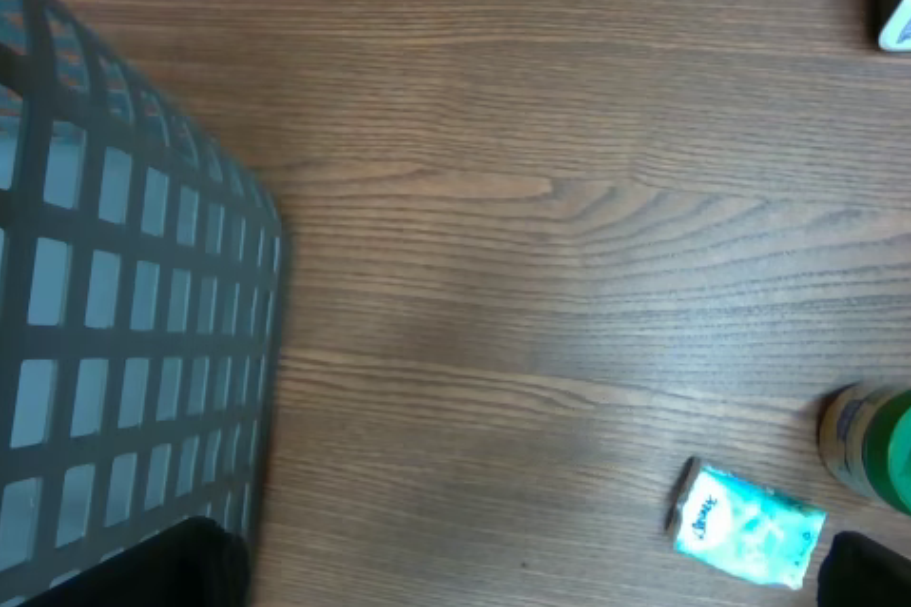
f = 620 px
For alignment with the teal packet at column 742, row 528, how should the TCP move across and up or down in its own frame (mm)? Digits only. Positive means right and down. 120, 173
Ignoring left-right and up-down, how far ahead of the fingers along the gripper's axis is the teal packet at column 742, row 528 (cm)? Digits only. 19.1
